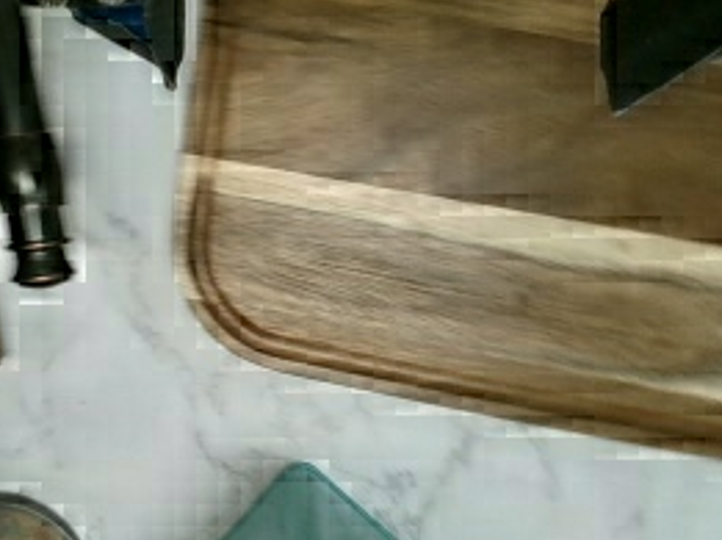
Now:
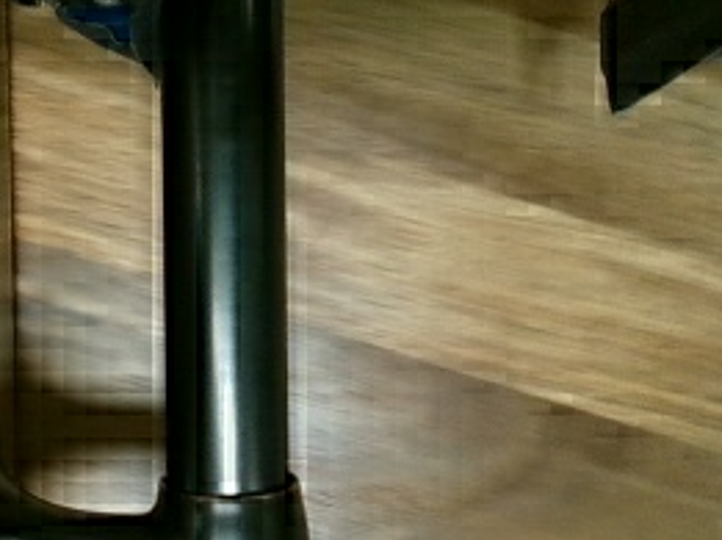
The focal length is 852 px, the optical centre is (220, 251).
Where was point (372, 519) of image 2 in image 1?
[524, 138]
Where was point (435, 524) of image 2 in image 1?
[563, 137]
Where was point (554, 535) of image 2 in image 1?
[636, 135]
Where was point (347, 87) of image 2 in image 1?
out of view
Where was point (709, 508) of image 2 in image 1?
out of view
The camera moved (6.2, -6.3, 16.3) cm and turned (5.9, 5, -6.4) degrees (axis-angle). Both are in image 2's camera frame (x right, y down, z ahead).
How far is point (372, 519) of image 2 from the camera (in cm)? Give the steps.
In image 1: (524, 138)
Lens distortion: small
Corrected for the turn = (524, 138) rotated by (-5.9, -5, 6.4) degrees = (446, 257)
Parallax in y = 257 − 519 = -262 px
Pixels from centre = 257 − 251 = 6 px
Depth = (focal length × move down − pixels from centre × move ahead) ÷ parallax = (852 × (-6.3) − 6 × 16.3) ÷ (-262) = (-5367.6 − 97.8) ÷ (-262) = -5465.4 ÷ (-262) = 20.9 cm
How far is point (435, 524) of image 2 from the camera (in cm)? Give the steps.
In image 1: (563, 137)
Lens distortion: small
Corrected for the turn = (563, 137) rotated by (-5.9, -5, 6.4) degrees = (483, 261)
Parallax in y = 261 − 524 = -263 px
Pixels from centre = 261 − 251 = 10 px
Depth = (focal length × move down − pixels from centre × move ahead) ÷ parallax = (852 × (-6.3) − 10 × 16.3) ÷ (-263) = (-5367.6 − 163) ÷ (-263) = -5530.6 ÷ (-263) = 21.0 cm
